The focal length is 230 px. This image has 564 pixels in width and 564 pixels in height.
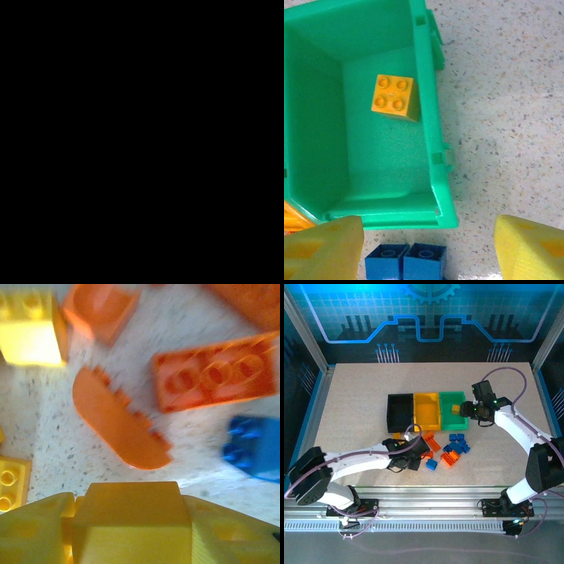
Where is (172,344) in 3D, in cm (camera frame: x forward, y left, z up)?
(13.8, -1.9, 4.8)

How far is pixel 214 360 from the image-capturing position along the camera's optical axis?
0.121 meters

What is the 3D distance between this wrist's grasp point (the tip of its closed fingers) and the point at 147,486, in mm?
12

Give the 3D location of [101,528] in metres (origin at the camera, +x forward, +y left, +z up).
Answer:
(0.073, 0.012, -0.034)

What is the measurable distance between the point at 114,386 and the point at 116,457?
4.4 centimetres

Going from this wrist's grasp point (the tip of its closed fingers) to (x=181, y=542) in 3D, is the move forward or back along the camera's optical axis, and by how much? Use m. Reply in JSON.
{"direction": "back", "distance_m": 0.019}

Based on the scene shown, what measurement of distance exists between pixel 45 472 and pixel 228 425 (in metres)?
0.119

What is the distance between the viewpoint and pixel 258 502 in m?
0.153

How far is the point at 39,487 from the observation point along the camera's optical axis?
5.56 inches

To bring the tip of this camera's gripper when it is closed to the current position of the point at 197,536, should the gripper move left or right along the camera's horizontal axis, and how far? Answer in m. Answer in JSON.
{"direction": "right", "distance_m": 0.023}

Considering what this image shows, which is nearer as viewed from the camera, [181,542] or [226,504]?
[181,542]

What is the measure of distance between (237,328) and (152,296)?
0.181 ft

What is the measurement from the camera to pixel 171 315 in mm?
136

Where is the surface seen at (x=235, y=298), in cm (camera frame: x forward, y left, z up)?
(12.8, -5.3, 6.9)

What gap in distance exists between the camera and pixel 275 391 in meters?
0.122

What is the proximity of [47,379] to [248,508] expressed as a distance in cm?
15.3

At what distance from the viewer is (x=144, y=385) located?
140mm

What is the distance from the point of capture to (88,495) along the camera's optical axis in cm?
9.0

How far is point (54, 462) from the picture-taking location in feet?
0.461

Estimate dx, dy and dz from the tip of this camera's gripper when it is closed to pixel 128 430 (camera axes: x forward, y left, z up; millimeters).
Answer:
(17, 0, 31)

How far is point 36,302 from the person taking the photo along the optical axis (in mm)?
102

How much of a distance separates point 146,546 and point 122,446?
0.048 m

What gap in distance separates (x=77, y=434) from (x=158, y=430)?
0.051m

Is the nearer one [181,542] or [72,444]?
[181,542]

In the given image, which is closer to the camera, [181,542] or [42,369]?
[181,542]

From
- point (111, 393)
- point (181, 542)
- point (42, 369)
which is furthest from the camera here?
point (42, 369)

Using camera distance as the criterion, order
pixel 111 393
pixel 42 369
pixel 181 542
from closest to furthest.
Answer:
pixel 181 542 < pixel 111 393 < pixel 42 369
